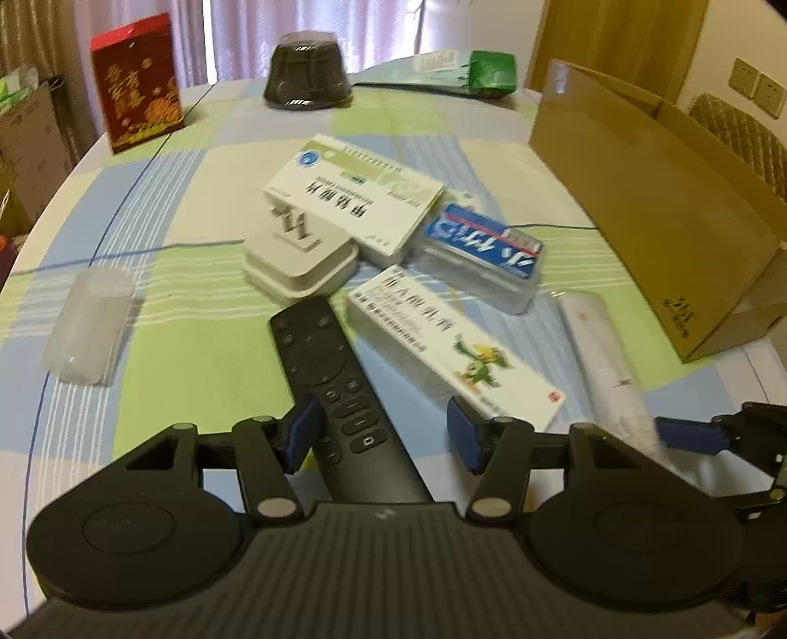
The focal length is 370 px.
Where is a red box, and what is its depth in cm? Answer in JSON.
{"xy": [132, 56], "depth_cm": 26.3}
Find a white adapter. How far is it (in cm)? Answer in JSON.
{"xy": [296, 258], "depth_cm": 21.2}
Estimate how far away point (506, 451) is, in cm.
8.2
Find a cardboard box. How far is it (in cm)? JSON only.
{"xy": [695, 227], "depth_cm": 19.2}
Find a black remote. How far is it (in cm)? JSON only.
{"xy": [364, 462], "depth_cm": 13.8}
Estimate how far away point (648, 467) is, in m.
0.063
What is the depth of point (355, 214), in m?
0.241
